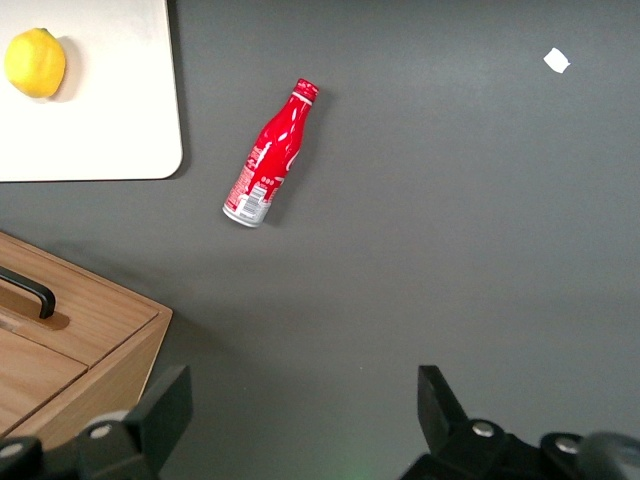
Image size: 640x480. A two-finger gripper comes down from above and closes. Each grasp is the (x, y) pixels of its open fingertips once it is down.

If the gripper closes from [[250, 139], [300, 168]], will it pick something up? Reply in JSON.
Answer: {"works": true}

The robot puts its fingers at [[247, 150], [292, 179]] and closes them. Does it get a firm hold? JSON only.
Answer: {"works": true}

